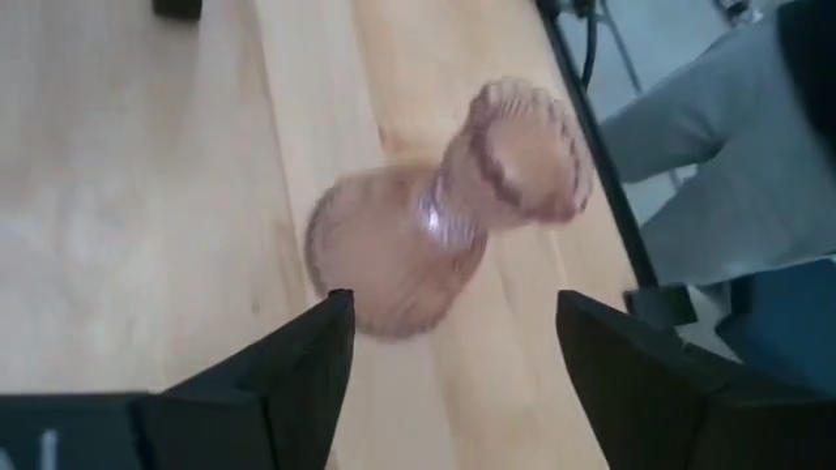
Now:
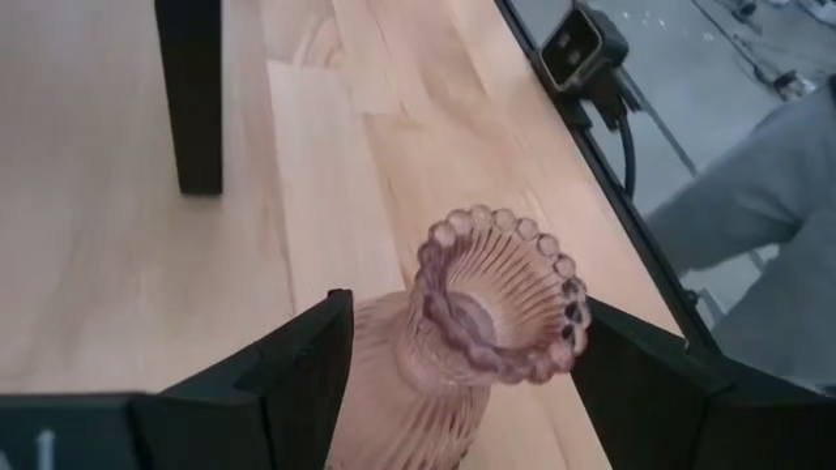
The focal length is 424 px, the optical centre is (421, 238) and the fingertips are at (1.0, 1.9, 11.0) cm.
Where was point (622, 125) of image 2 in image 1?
[589, 15]
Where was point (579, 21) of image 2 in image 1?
out of view
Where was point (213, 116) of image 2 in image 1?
out of view
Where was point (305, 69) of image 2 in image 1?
out of view
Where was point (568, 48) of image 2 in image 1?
out of view
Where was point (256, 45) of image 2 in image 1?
out of view
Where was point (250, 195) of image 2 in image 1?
[227, 24]
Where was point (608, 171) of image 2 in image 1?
[569, 60]
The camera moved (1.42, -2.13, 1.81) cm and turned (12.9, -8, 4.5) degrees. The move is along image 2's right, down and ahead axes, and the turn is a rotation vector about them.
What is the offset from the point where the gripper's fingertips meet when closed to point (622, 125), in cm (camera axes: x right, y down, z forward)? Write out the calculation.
Same point in image 1: (589, 15)
Lens distortion: small, but the shift is too small to rely on once the turn is undone
Depth ≈ 27.4 cm
Right of the camera = (x - centre x) · depth / focal length = (622 - 421) · 27.4 / 424 = 13.0 cm
Down from the camera = (y - centre y) · depth / focal length = (125 - 238) · 27.4 / 424 = -7.3 cm
Offset = (right, down, depth) - fingertips = (13.0, -7.3, 27.4) - (1.0, 1.9, 11.0) = (12.0, -9.2, 16.4) cm
If I closed now, would that point be between the fingertips? no
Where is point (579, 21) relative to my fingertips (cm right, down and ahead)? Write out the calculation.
Same point in image 1: out of view, so can't triangulate
Depth ≈ 28.1 cm
Right of the camera ≈ 10.6 cm
Down from the camera ≈ -14.6 cm
Offset = (right, down, depth) - fingertips = (10.6, -14.6, 28.1) - (1.0, 1.9, 11.0) = (9.6, -16.5, 17.1) cm
If I closed now, would that point be between the fingertips? no
